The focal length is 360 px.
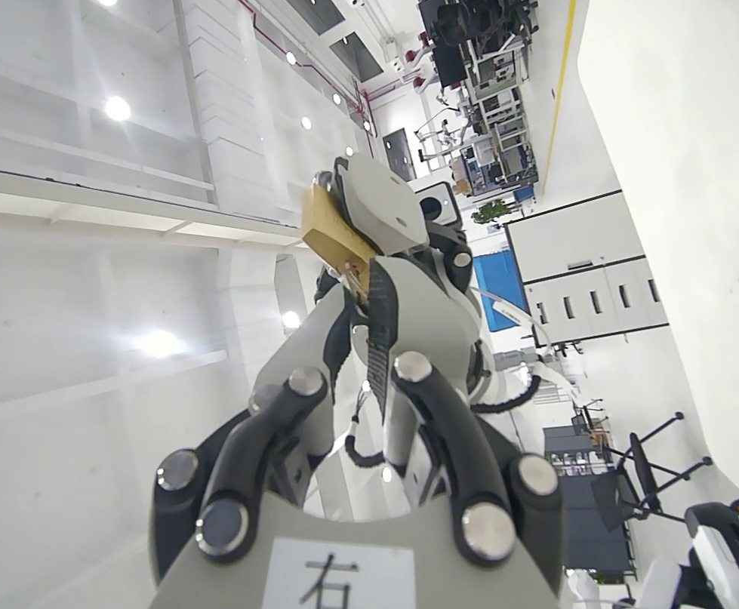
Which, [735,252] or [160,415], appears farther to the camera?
[160,415]

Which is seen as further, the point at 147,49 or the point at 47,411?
the point at 147,49

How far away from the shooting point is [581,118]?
3183 mm

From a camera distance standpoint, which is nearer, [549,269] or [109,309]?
[549,269]

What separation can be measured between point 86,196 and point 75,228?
50.1cm

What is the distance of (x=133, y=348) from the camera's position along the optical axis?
153.09 inches

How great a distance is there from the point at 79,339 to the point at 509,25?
19.507ft

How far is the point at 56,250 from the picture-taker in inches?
129.47

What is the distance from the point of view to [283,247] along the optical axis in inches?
209.41

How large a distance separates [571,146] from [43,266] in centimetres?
552.8

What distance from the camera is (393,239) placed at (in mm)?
180

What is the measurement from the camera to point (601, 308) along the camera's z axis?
1.979 metres

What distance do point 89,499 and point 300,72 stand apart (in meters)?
7.411

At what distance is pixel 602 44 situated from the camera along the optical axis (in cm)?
40.5

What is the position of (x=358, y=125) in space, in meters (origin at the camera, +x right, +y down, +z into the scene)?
(-0.179, -3.892, 7.562)

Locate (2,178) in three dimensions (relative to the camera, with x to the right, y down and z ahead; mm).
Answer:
(-2673, -910, 2250)

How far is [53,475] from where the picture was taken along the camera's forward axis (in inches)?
127.76

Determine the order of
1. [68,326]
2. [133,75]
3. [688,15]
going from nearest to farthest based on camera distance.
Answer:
[688,15] < [68,326] < [133,75]

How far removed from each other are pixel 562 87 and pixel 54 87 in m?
5.202

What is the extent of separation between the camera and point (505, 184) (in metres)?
6.108

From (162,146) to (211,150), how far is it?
0.632m

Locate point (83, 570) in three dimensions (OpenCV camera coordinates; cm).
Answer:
(-288.9, 273.7, 336.8)

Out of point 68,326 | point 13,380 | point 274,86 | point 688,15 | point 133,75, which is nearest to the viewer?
point 688,15
